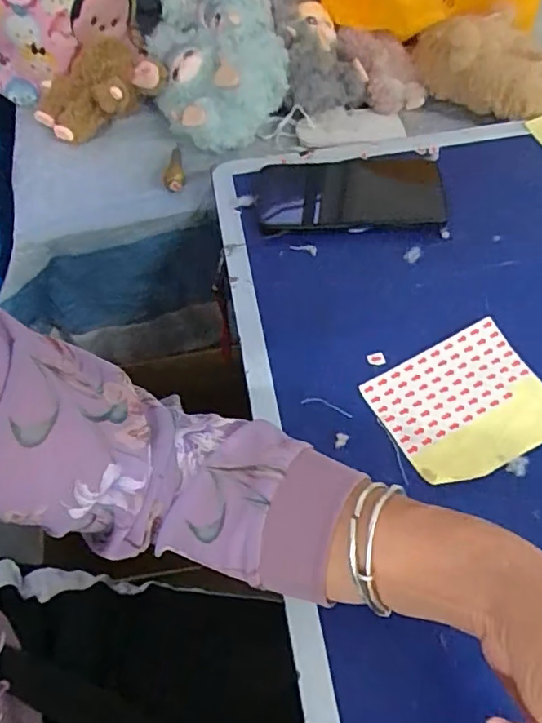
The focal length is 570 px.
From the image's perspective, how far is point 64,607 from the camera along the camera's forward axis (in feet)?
1.60

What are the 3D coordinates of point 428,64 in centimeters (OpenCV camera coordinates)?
(16.7, -31.3, 60.2)

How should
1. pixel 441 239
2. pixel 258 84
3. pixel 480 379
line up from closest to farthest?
1. pixel 480 379
2. pixel 441 239
3. pixel 258 84

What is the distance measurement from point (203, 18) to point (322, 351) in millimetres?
413

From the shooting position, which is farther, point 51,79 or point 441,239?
point 51,79

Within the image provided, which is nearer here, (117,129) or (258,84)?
(258,84)

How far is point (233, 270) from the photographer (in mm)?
484

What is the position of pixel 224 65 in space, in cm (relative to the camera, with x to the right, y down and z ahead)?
(-4.5, -28.2, 54.5)

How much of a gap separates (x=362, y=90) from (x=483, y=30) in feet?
0.42

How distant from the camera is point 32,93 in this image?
614 millimetres

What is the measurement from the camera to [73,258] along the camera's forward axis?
56.4cm

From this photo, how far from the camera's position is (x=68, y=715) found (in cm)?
42.5

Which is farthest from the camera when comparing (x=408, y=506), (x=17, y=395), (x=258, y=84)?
(x=258, y=84)

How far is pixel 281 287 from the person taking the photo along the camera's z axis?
0.47m

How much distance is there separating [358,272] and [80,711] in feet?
1.33

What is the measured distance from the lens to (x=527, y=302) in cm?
46.3

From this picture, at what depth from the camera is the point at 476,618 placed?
0.26 metres

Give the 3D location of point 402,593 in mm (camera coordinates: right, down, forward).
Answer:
(66, 117, 288)

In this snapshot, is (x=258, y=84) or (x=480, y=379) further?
(x=258, y=84)

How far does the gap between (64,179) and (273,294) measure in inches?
10.23

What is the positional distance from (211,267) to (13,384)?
1.107 feet

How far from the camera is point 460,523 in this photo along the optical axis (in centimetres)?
28.4

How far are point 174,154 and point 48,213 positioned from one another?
0.14 meters
